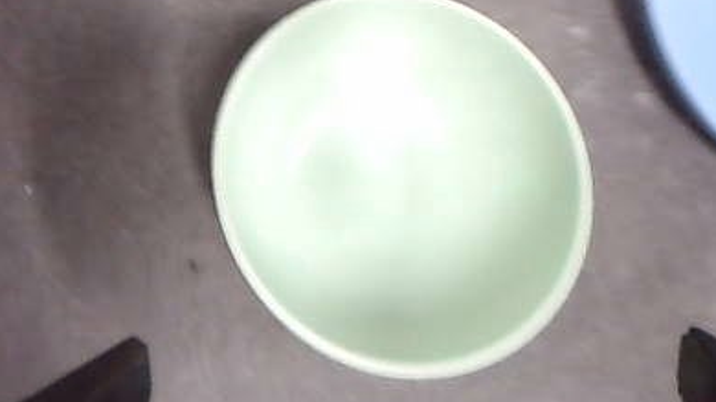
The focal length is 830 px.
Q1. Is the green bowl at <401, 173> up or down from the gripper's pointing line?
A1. You'd move down.

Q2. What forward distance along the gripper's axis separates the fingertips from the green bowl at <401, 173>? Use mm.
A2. Estimated 212mm.

